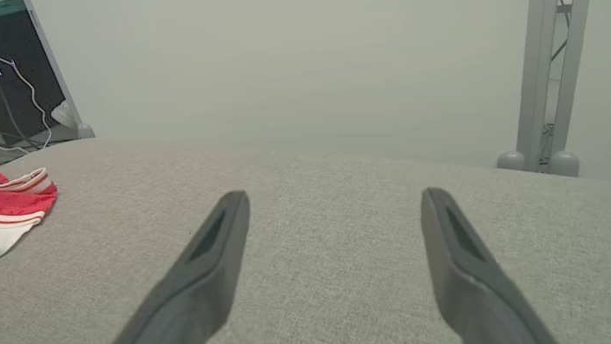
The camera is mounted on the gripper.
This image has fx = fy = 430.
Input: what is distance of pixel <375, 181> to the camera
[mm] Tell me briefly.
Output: The range from the camera to pixel <375, 181> is 370 mm.
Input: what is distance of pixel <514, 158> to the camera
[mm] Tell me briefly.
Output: The range from the camera to pixel <514, 158> is 609 mm.
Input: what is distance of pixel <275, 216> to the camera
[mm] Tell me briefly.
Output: The range from the camera to pixel <275, 216> is 330 mm.
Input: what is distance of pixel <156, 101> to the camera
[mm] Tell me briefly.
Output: The range from the camera to pixel <156, 101> is 853 mm.
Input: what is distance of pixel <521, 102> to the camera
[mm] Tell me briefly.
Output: The range from the camera to pixel <521, 102> is 567 mm.
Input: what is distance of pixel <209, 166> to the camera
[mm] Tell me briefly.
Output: The range from the camera to pixel <209, 166> is 439 mm.
